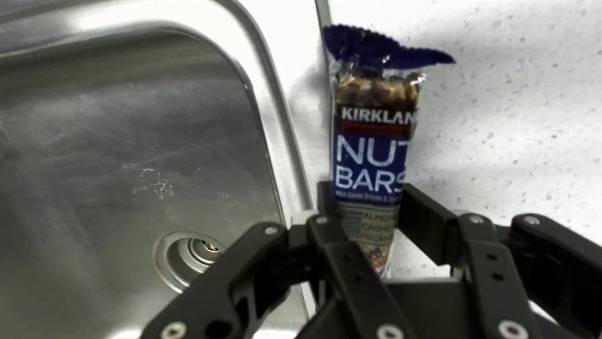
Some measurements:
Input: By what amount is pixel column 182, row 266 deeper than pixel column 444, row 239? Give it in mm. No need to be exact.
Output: 343 millimetres
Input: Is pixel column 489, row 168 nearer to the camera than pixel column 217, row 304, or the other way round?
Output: pixel column 217, row 304
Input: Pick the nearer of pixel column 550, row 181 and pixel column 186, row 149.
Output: pixel column 550, row 181
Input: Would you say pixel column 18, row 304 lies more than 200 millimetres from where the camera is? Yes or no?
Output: yes
